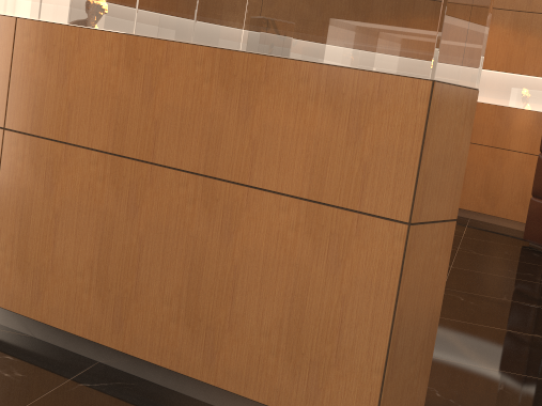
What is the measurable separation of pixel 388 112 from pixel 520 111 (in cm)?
826

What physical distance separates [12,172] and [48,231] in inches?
13.9

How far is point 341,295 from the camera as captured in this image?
3522 millimetres

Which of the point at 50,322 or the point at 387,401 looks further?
the point at 50,322

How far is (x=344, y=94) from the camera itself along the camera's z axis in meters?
3.49

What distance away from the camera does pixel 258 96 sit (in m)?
3.72

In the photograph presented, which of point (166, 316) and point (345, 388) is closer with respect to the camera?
point (345, 388)

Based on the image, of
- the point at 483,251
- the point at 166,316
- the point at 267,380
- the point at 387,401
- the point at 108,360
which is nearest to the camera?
the point at 387,401

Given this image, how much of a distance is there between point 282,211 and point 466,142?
29.8 inches

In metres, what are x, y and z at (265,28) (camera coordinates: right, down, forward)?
(-0.02, -0.68, 3.70)

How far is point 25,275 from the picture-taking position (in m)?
4.51

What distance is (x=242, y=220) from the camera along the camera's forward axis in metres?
3.78

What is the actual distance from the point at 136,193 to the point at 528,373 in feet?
7.84

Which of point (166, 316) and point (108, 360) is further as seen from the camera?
point (108, 360)

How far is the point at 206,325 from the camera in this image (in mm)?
3896

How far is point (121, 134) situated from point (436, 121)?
1452 mm

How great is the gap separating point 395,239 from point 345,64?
0.67m

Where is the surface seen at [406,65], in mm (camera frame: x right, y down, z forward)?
(483, -489, 3348)

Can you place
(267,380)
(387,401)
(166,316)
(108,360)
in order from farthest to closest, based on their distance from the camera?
(108,360) → (166,316) → (267,380) → (387,401)

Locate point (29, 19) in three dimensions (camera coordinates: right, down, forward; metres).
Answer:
(-1.09, -0.83, 4.45)

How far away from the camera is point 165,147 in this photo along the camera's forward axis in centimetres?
400

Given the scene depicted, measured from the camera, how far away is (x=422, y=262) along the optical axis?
138 inches

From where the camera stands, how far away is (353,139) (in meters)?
3.48
